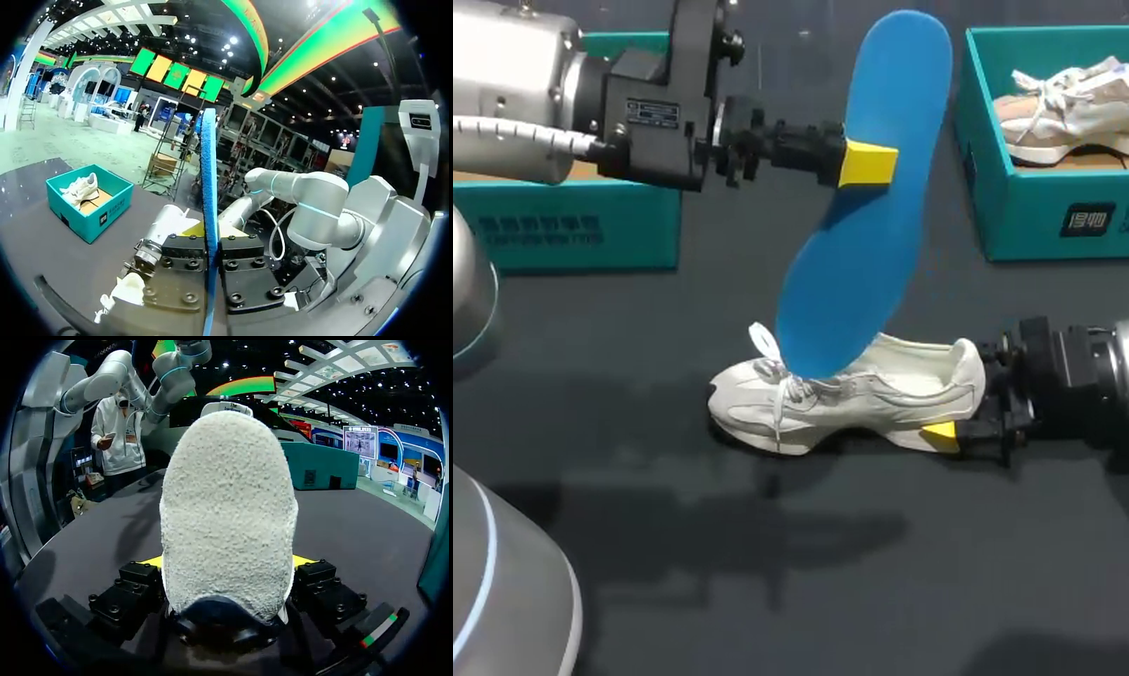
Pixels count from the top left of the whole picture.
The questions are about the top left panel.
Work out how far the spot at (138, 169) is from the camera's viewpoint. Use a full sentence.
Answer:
The spot at (138, 169) lies at roughly 3.02 m from the camera.
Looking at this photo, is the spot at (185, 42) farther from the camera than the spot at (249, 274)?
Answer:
yes
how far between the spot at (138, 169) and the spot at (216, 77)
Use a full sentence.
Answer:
Taking depth into account, the spot at (138, 169) and the spot at (216, 77) are 5.27 m apart.
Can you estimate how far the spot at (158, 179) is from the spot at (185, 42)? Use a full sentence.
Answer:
A string stretched from the spot at (185, 42) to the spot at (158, 179) would measure 5.54 m.
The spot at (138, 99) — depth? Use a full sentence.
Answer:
Along the camera's viewing axis, the spot at (138, 99) is 5.53 m out.
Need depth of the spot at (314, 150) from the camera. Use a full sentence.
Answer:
The spot at (314, 150) is at a depth of 2.24 m.
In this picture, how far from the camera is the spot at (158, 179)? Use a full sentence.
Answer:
Looking through the camera, the spot at (158, 179) is about 2.97 m away.
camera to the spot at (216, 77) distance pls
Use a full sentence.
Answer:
The distance from the camera to the spot at (216, 77) is 5.86 m.
